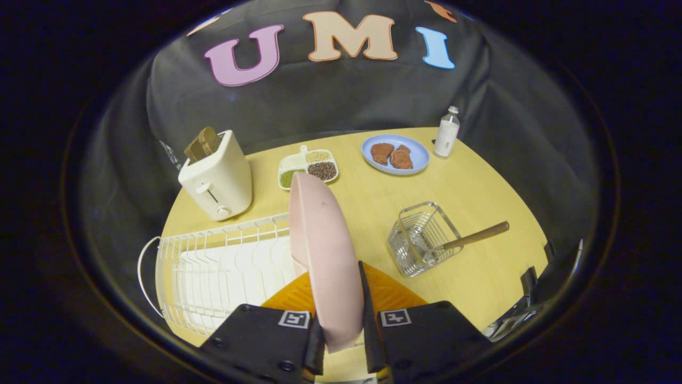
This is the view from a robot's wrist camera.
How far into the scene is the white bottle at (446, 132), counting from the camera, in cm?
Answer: about 44.9 cm
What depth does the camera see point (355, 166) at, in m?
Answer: about 0.492 m
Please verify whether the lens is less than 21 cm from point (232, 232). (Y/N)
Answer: N
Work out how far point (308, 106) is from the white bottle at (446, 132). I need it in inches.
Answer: about 20.9 in
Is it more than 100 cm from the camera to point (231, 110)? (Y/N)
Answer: N
